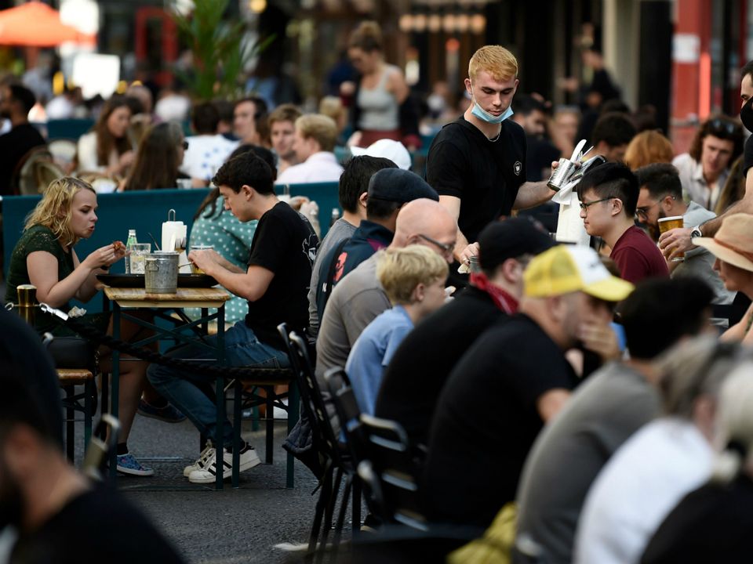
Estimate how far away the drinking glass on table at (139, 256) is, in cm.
1594.5
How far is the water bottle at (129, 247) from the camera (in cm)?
1614.1
